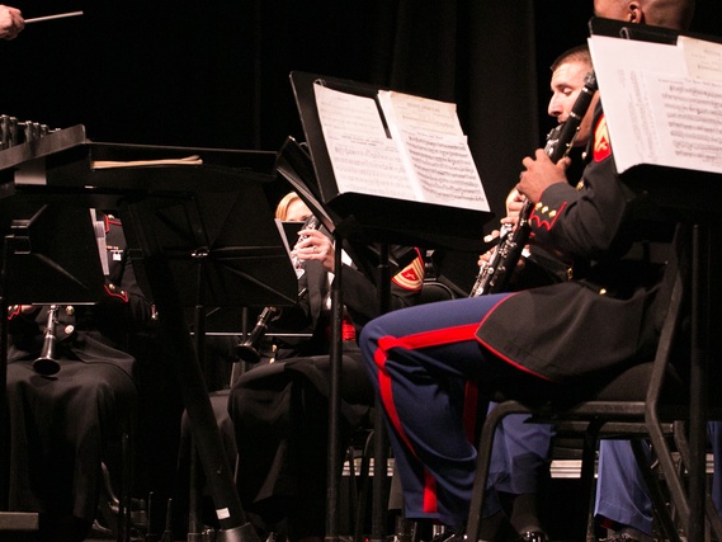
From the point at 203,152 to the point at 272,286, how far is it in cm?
176

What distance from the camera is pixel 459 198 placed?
6.30m

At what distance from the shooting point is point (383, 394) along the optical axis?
6046 millimetres

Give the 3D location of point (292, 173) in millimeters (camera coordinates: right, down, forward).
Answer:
(-170, -242, 6933)

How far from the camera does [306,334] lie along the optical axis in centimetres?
931

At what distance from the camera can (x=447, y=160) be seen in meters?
6.39

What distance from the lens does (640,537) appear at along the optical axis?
30.0ft

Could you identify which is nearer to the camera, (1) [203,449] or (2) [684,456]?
(2) [684,456]

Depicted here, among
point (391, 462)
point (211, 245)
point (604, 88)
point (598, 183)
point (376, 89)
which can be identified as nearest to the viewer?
point (604, 88)

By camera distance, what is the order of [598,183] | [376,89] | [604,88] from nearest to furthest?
[604,88] → [598,183] → [376,89]

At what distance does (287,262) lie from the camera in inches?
310

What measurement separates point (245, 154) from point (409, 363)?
2.16 feet

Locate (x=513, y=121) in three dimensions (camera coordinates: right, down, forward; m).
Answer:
(0.63, -0.62, 11.68)

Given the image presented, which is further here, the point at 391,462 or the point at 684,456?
the point at 391,462

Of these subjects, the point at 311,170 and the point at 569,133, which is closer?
the point at 569,133

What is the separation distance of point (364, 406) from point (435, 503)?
2.79 metres

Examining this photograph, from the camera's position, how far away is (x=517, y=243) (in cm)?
645

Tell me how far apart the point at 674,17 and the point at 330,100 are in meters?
0.77

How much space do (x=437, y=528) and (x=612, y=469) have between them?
26.0 inches

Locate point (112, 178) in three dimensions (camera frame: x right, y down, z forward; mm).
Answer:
(-557, -207, 6253)

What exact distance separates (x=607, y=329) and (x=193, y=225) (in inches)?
103

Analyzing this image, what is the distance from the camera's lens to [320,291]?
30.4 ft

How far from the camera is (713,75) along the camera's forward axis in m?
4.78
